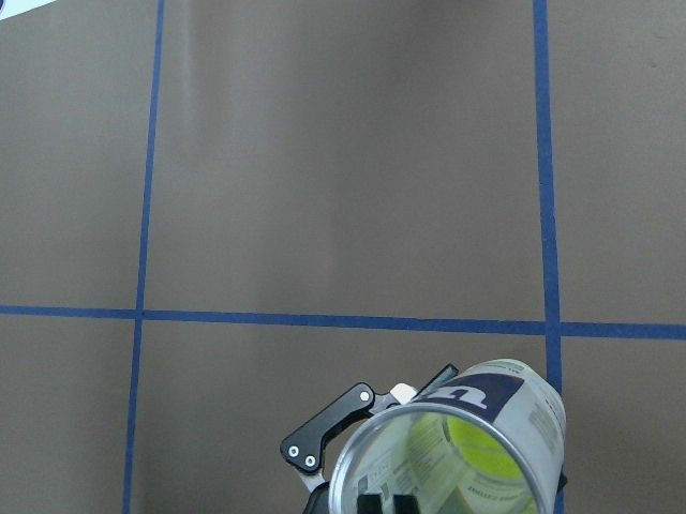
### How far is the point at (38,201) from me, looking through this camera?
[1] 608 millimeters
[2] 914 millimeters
1

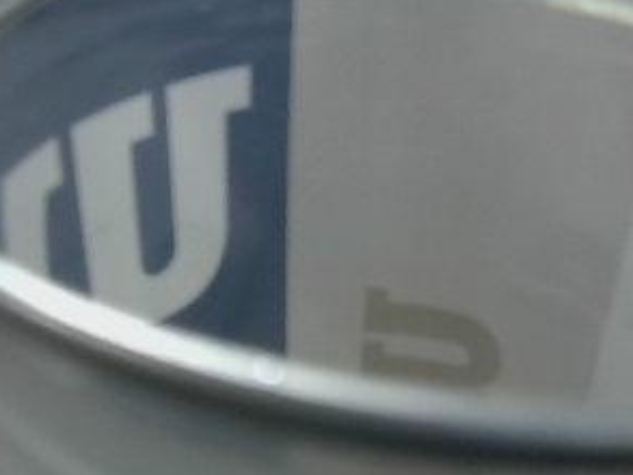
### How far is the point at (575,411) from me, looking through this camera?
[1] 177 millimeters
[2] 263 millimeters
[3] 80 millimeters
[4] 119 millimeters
3

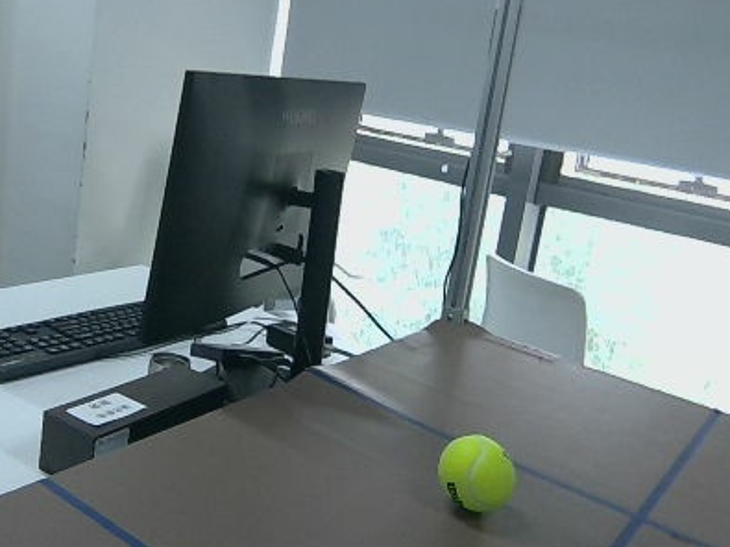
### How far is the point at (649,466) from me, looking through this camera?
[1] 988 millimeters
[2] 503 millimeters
1

